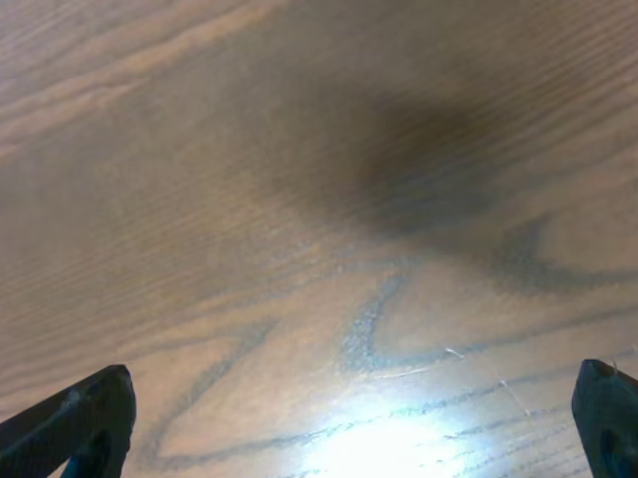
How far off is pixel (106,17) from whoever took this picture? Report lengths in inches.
Roughly 12.5 in from the viewpoint.
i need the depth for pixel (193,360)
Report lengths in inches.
Depth: 10.5 in.
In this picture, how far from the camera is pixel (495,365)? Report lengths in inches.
It's roughly 8.6 in from the lens.
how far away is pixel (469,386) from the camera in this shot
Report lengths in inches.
Somewhere near 8.7 in.
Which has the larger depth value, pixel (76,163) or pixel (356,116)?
Pixel (76,163), it's more distant.
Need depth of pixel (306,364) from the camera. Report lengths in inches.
I'd estimate 9.7 in.
